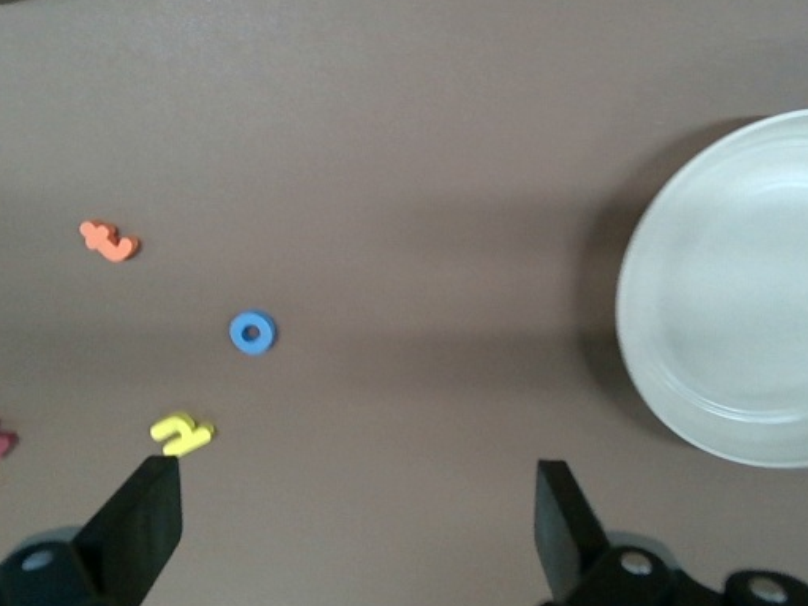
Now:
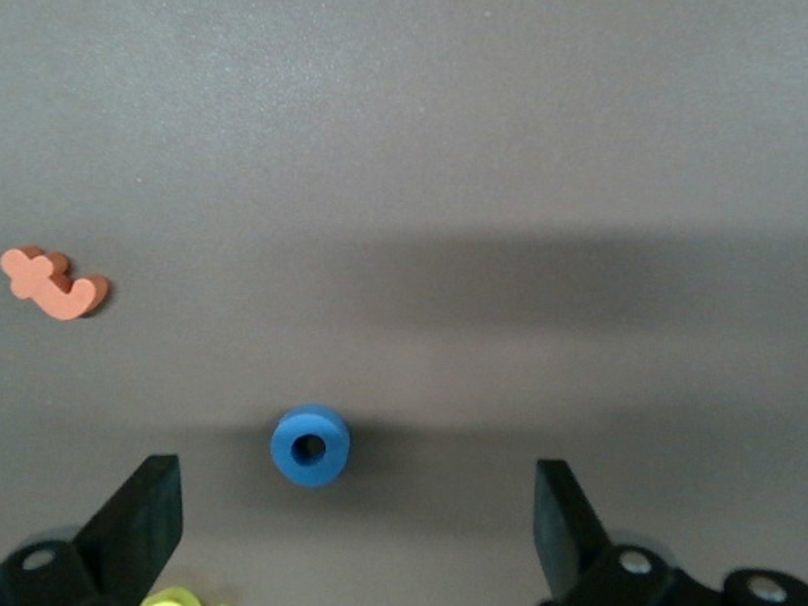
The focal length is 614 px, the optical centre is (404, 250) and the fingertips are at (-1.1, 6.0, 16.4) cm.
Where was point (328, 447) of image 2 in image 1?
[261, 333]
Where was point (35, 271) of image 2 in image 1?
[99, 234]
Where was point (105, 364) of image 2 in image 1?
[137, 286]
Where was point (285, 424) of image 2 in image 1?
[238, 318]
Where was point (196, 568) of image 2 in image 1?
[190, 401]
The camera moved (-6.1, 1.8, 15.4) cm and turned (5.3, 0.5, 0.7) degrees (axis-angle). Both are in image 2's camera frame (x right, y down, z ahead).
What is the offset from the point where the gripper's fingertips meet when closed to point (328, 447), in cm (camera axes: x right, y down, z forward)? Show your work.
In image 1: (261, 333)
Lens distortion: small
Corrected for the turn = (261, 333) rotated by (-5.3, -0.5, -0.7) degrees = (254, 394)
Disparity in x = 254 − 328 = -74 px
Pixels from centre = 254 − 404 = -150 px
Depth = (focal length × move right − pixels from centre × move ahead) ÷ disparity = (614 × (-6.1) − (-150) × 15.4) ÷ (-74) = (-3745.4 − (-2310)) ÷ (-74) = -1435.4 ÷ (-74) = 19.4 cm
Right of the camera = (x − centre x) × depth ÷ focal length = (328 − 404) × 19.4 ÷ 614 = -2.4 cm
Down from the camera = (y − centre y) × depth ÷ focal length = (447 − 250) × 19.4 ÷ 614 = 6.2 cm
From the fingertips = (right, down, depth) − fingertips = (-2.4, 6.2, 19.4) − (-1.1, 6.0, 16.4) = (-1.3, 0.2, 3.0) cm
Is that point where the fingertips would close? no
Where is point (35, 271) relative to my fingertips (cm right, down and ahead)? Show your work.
In image 1: (99, 234)
Lens distortion: small
Corrected for the turn = (99, 234) rotated by (-5.3, -0.5, -0.7) degrees = (92, 295)
Disparity in x = 92 − 35 = 57 px
Pixels from centre = 92 − 404 = -312 px
Depth = (focal length × move right − pixels from centre × move ahead) ÷ disparity = (614 × (-6.1) − (-312) × 15.4) ÷ 57 = (-3745.4 − (-4804.8)) ÷ 57 = 1059.4 ÷ 57 = 18.6 cm
Right of the camera = (x − centre x) × depth ÷ focal length = (35 − 404) × 18.6 ÷ 614 = -11.2 cm
Down from the camera = (y − centre y) × depth ÷ focal length = (271 − 250) × 18.6 ÷ 614 = 0.6 cm
From the fingertips = (right, down, depth) − fingertips = (-11.2, 0.6, 18.6) − (-1.1, 6.0, 16.4) = (-10.1, -5.4, 2.2) cm
Is that point where the fingertips would close? no
